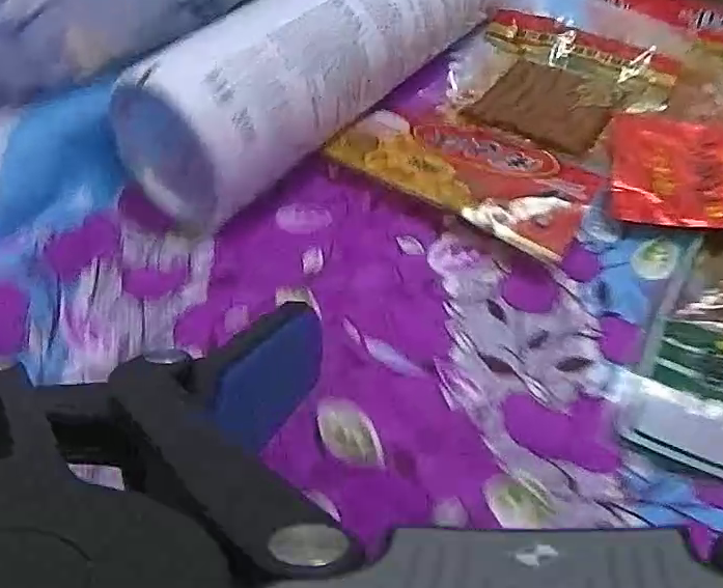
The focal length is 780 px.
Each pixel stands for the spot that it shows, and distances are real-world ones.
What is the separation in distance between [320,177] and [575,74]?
0.125 metres

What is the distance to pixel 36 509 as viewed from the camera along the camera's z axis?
0.232 feet

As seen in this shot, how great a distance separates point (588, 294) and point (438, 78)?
12.4 centimetres

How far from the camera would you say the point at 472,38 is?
0.336m

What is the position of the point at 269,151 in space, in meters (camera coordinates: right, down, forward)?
(-0.030, -0.044, 0.242)

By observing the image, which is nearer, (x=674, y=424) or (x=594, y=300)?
(x=674, y=424)

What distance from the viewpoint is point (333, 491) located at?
17.9 cm

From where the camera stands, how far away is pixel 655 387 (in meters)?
0.223

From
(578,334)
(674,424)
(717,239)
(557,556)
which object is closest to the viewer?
(557,556)

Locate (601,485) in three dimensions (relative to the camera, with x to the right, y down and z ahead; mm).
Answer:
(62, 54, 202)

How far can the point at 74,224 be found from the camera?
0.238 metres

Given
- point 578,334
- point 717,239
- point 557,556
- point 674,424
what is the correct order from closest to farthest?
point 557,556, point 674,424, point 578,334, point 717,239

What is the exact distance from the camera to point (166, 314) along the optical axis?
223 millimetres

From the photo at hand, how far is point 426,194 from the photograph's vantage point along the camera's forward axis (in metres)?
0.261

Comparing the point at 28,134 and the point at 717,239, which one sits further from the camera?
the point at 717,239

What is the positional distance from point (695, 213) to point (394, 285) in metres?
0.113

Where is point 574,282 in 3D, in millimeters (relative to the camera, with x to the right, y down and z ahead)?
(70, -3, 250)

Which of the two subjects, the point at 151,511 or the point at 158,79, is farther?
the point at 158,79

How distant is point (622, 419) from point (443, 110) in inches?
5.86

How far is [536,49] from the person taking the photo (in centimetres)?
32.9

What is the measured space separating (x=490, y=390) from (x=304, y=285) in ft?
0.209

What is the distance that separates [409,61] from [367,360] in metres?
0.138

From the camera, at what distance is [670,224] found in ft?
0.855
